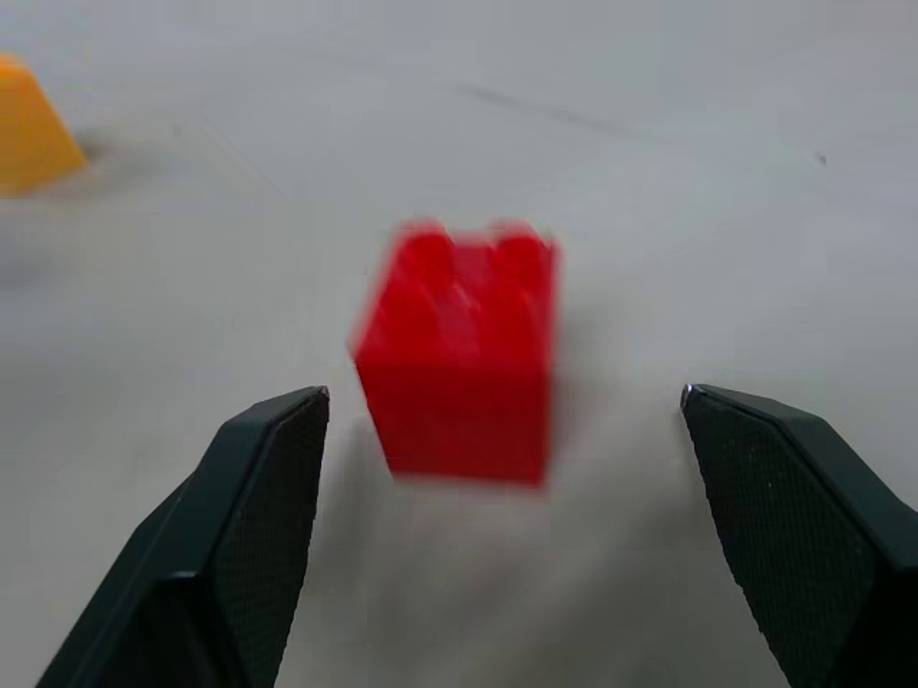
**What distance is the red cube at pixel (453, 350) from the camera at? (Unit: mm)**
88 millimetres

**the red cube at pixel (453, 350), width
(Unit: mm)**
31 millimetres

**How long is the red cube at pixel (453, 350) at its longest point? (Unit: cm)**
4 centimetres

